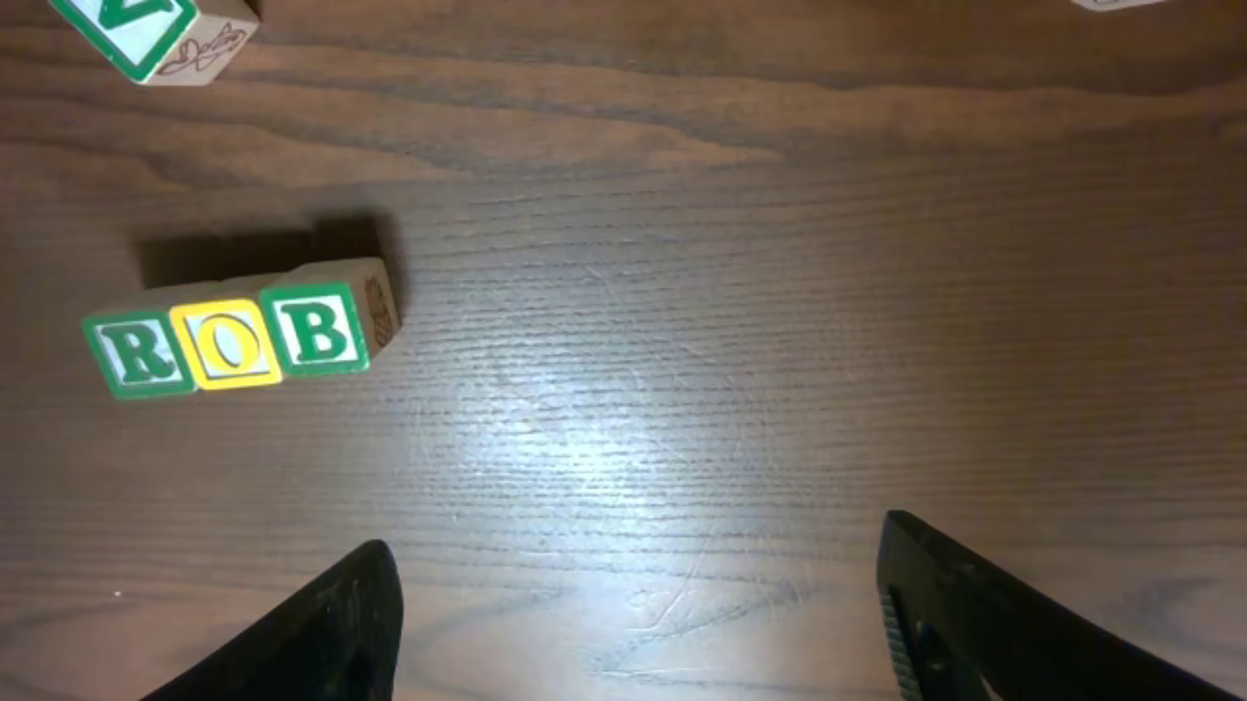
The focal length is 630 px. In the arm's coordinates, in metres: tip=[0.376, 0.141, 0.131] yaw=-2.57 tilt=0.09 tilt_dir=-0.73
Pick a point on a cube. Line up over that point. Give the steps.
Cube: at (332, 312)
Where the gripper would land: (628, 315)
Error right in the image: about -0.092 m
Error up in the image: about 0.008 m
Image right, in the arm's axes = (cos(yaw), sin(yaw)) = (cos(-2.57), sin(-2.57)) = (-0.841, -0.541)
Image up, in the arm's axes = (-sin(yaw), cos(yaw)) = (0.541, -0.841)
Move = error right * image right + error up * image up = -0.092 * (-0.841, -0.541) + 0.008 * (0.541, -0.841) = (0.082, 0.043) m
Goal = tip + move = (0.376, 0.141) + (0.082, 0.043) = (0.458, 0.184) m
Distance to move = sqrt(0.082^2 + 0.043^2) = 0.093 m
Already lined up (within 0.02 m)? 0.093 >= 0.02, so no
